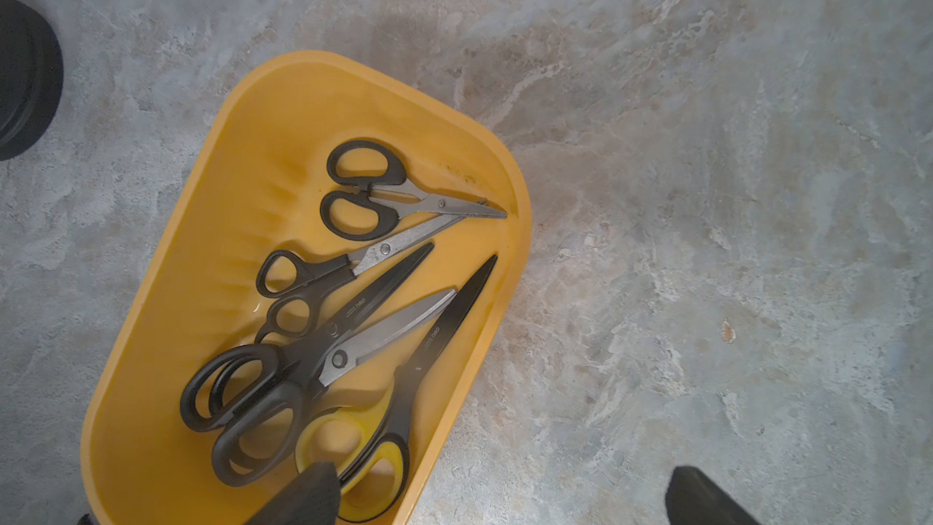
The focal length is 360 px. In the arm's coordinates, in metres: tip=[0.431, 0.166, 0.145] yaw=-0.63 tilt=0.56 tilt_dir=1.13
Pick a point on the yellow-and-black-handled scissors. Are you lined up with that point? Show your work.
Yellow-and-black-handled scissors: at (382, 421)
Going straight down, the gripper lands at: (530, 377)
Gap right in the picture ≈ -0.089 m
Gap up in the picture ≈ -0.025 m
Picture right, in the arm's axes = (cos(yaw), sin(yaw)) = (cos(-0.63), sin(-0.63)) = (0.808, -0.589)
Picture up, in the arm's axes = (-sin(yaw), cos(yaw)) = (0.589, 0.808)
Move = gap right × picture right + gap up × picture up = -0.089 × (0.808, -0.589) + (-0.025) × (0.589, 0.808) = (-0.087, 0.032) m
Target = tip + move = (0.431, 0.166) + (-0.087, 0.032) = (0.344, 0.198) m
Length of the move = √((-0.087)² + 0.032²) = 0.093 m
Lined up (within 0.02 m)? 0.093 ≥ 0.02, so no
